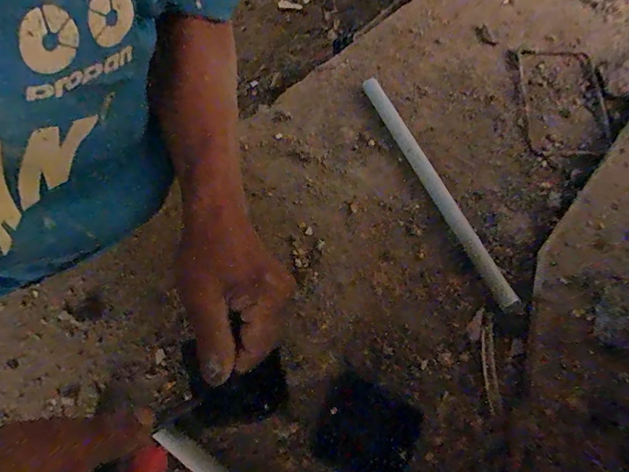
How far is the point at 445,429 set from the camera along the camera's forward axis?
0.323 meters

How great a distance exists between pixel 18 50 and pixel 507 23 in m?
0.510

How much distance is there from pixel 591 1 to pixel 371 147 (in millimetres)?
358

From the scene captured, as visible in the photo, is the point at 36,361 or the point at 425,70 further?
the point at 425,70

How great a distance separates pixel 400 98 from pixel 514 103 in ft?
0.436

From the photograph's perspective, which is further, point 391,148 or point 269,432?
point 391,148

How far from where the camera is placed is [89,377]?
336 mm

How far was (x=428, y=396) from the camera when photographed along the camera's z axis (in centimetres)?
33.5

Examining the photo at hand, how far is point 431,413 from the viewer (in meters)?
0.330

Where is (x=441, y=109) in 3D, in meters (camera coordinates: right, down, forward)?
(0.148, -0.147, 0.434)

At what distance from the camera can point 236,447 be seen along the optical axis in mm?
319

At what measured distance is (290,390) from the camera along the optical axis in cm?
33.6

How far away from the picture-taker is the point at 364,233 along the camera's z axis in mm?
382

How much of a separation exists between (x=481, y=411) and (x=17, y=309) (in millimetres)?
434

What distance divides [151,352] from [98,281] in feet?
0.288

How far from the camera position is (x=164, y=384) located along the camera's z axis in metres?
0.332

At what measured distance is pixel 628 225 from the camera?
0.364 meters

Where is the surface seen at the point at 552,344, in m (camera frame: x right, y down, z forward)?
(0.217, 0.099, 0.336)

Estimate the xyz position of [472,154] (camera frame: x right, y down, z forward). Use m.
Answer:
(0.176, -0.092, 0.416)

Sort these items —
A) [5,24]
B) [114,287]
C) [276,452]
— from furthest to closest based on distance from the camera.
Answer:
[114,287] > [276,452] > [5,24]

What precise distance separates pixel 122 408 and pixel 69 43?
0.293 m

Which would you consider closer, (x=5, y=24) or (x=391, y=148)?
(x=5, y=24)

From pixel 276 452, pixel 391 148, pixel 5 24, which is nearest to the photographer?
pixel 5 24
